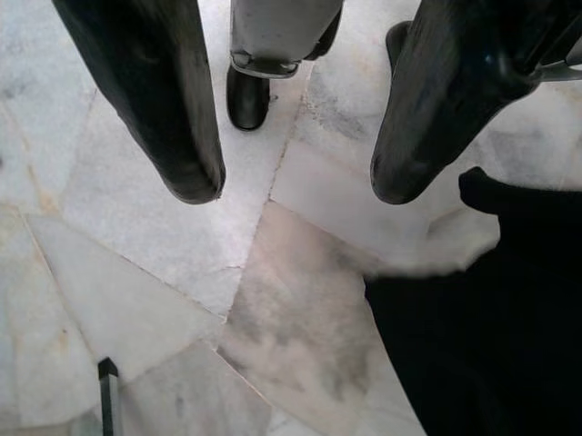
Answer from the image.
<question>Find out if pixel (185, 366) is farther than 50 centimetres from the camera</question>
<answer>yes</answer>
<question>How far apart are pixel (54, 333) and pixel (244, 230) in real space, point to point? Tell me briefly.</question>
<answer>37.4 centimetres or so.</answer>
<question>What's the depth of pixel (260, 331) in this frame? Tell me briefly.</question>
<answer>64.9 centimetres or so.</answer>
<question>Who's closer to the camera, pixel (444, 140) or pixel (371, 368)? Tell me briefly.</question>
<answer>It looks like pixel (444, 140) is nearer.</answer>
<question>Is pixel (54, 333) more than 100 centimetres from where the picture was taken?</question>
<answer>no</answer>
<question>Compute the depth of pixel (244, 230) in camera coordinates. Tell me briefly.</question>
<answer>It's about 62.5 centimetres away.</answer>
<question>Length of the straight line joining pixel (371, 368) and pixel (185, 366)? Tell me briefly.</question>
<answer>It's about 35.1 centimetres.</answer>
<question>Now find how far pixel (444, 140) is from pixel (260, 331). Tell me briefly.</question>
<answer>Straight line: 62.5 centimetres.</answer>
